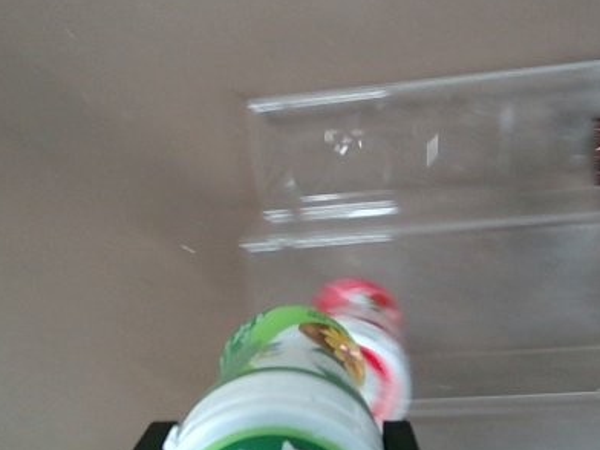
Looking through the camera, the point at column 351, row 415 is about 5 in away.
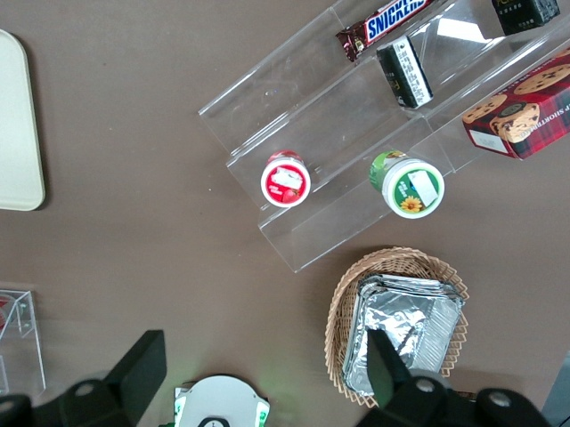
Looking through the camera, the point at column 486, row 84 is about 15 in away.
